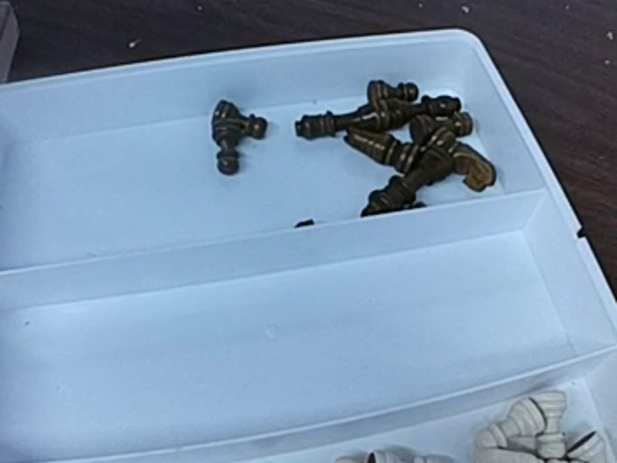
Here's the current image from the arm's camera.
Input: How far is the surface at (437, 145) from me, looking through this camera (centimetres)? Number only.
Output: 29.0
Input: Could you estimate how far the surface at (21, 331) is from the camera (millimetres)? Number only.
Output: 240
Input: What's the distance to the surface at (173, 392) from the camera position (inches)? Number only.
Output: 9.1
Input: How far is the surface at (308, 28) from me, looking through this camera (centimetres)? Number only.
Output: 36.2
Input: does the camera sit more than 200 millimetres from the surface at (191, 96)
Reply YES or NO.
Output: YES
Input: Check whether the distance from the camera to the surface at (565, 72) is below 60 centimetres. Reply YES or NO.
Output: YES
